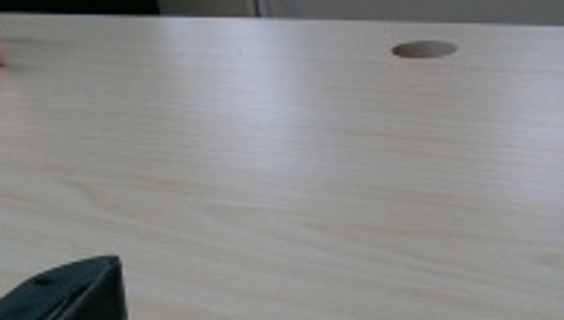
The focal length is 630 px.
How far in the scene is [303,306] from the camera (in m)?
0.216

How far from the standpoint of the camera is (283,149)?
33.9 centimetres

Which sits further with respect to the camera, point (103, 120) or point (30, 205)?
point (103, 120)

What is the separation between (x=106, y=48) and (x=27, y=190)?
27.4 cm

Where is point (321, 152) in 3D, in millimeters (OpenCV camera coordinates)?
(21, -3, 331)

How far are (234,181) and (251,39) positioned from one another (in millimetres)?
268

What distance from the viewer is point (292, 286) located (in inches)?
8.96

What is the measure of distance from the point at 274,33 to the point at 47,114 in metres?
0.214

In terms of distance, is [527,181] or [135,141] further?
[135,141]

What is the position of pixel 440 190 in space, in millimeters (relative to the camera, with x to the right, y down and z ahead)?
(72, 14, 278)

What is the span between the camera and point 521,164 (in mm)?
291

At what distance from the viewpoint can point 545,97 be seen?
36.6 cm

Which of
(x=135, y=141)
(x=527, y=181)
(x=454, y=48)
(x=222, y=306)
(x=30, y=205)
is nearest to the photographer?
(x=222, y=306)

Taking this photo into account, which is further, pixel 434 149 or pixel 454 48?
pixel 454 48

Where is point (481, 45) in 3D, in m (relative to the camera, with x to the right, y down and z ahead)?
(0.153, -0.087, 0.480)

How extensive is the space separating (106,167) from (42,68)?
0.230m

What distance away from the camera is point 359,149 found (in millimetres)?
328

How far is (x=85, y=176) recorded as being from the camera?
1.113ft

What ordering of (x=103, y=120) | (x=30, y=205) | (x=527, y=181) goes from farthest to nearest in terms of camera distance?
(x=103, y=120) > (x=30, y=205) > (x=527, y=181)

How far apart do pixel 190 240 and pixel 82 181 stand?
0.092m

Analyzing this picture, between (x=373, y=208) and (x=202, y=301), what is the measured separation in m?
0.087

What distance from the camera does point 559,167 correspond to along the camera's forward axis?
28.5 cm

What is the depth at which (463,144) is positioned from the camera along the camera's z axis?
0.320m
